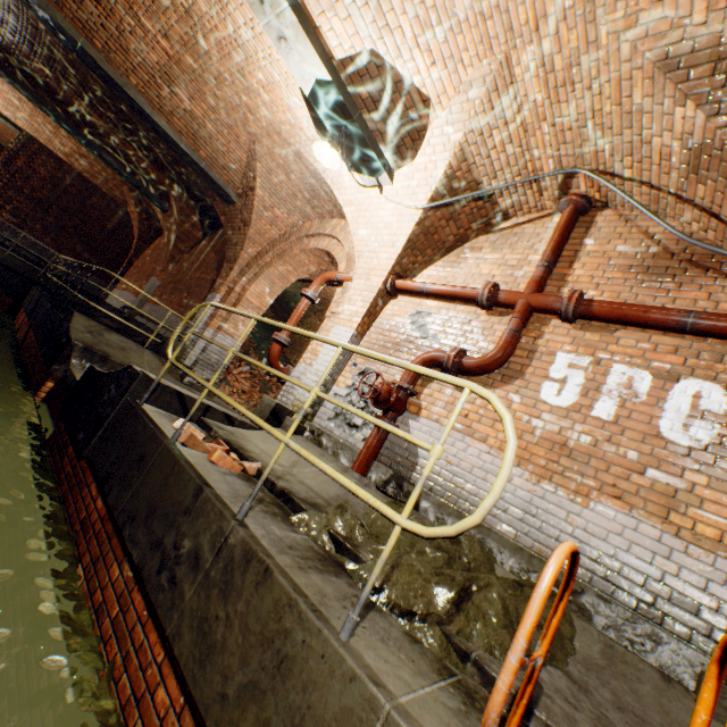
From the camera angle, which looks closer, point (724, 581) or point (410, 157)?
point (724, 581)

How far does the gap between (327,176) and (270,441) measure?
4.55 m

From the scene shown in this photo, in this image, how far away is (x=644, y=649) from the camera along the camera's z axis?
2559mm

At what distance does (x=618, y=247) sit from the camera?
165 inches

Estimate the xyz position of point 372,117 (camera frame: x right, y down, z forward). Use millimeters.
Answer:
(111, -3195, 4723)

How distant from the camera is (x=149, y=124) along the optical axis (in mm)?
7547

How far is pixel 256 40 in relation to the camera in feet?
15.5

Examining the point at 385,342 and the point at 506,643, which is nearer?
the point at 506,643

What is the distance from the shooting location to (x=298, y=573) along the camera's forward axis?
6.55 ft

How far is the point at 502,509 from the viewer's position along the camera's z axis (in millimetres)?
3549

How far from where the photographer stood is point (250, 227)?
8.70 meters

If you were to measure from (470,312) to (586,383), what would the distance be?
170cm

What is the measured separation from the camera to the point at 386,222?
5680 mm

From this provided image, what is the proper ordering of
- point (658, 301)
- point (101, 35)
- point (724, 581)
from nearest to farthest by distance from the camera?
1. point (724, 581)
2. point (658, 301)
3. point (101, 35)

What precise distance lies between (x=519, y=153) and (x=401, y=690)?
5167mm

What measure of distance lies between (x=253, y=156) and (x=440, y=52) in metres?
4.73

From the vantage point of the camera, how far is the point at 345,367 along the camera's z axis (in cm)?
567

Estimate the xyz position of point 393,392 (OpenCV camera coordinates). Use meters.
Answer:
(0.36, 0.35, 4.40)

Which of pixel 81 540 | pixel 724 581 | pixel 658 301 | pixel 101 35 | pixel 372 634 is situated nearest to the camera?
pixel 372 634

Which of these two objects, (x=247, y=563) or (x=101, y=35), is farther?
(x=101, y=35)

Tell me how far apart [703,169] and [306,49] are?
4234mm

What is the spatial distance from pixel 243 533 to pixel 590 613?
2700 mm

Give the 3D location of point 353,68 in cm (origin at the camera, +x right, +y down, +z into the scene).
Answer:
(-11, -346, 426)
